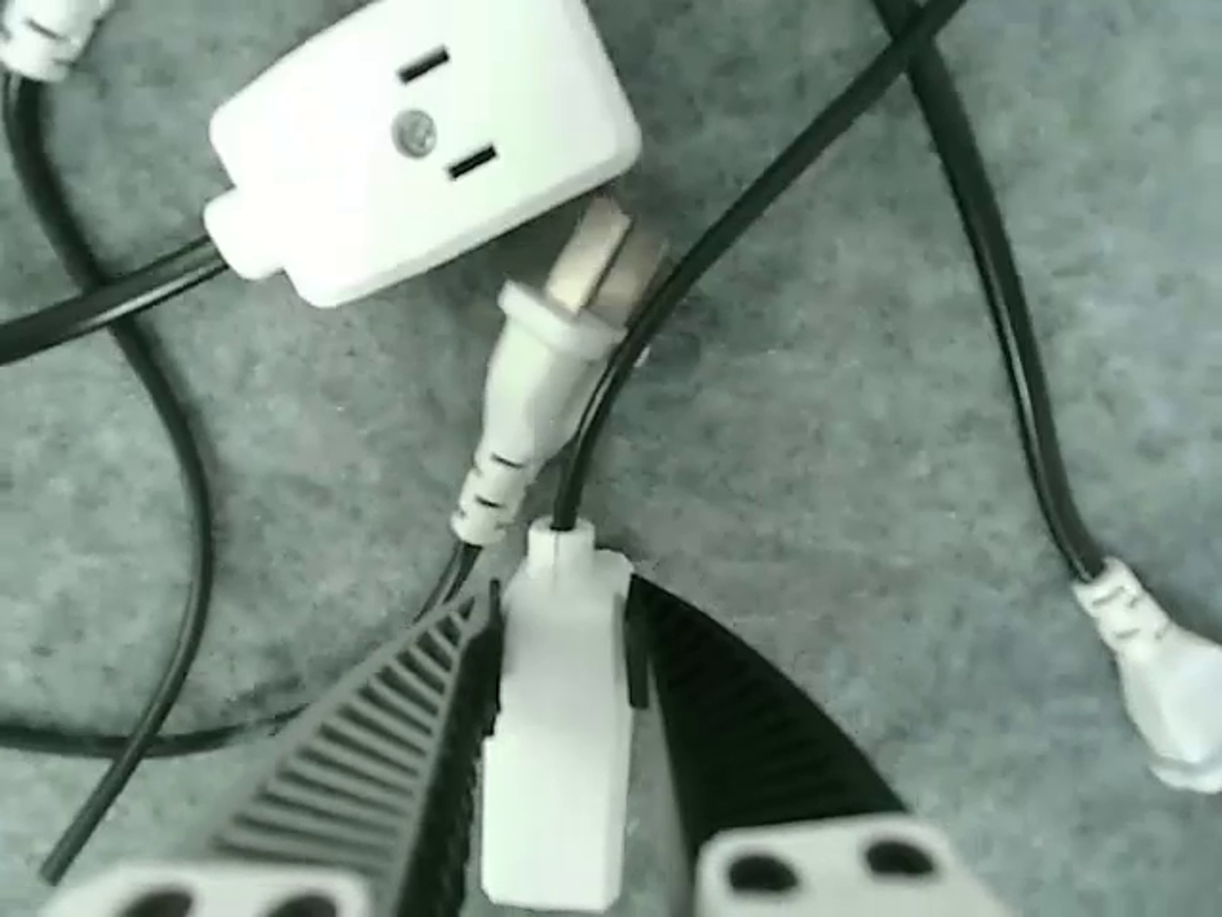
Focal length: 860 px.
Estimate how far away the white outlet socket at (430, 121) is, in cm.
11.5
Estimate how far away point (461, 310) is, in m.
0.13
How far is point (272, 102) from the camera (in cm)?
10.8
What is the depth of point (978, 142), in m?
0.13
